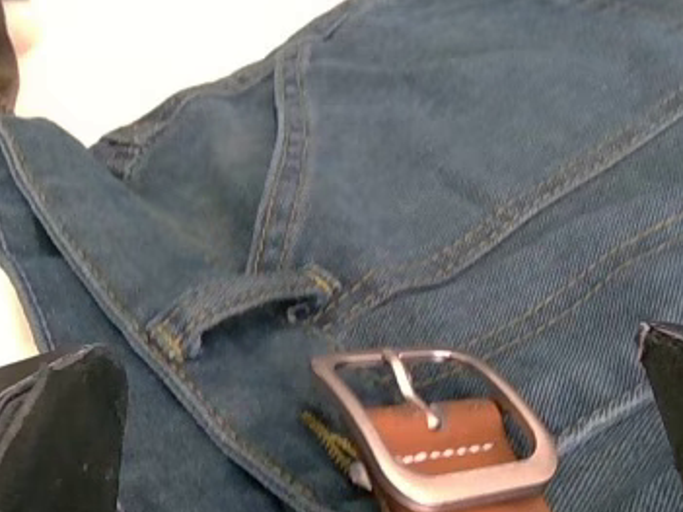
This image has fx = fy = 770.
**Question:** From the camera, how far is the buckle located at <434, 433>? A rough figure will do.
**Answer:** 6 inches

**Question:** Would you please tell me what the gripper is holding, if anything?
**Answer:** The gripper does not appear to be holding anything, as its fingers are spread apart.

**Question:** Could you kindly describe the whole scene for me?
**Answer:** A blue denim garment with yellowish stitching fills most of the view, lying against a bright background. A brown belt with a copper-coloured buckle rests on it near the bottom, close to a belt loop. Dark gripper fingers show at the left and right edges.

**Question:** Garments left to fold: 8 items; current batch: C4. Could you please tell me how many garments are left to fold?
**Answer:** There are 8 items left to fold.

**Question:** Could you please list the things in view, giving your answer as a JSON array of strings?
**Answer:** ["blue denim garment", "belt loop", "brown belt with white stitching", "copper-coloured belt buckle", "black gripper fingers"]

